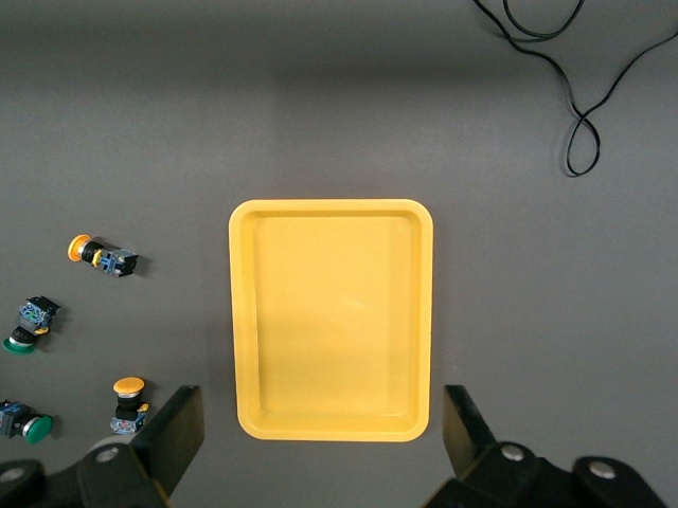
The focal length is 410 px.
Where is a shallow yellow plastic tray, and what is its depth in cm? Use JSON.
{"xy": [331, 274], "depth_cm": 56.5}
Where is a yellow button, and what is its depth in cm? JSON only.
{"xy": [128, 385], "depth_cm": 58.6}
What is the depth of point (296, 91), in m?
0.54
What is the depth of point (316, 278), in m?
0.57
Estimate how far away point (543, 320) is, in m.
0.56
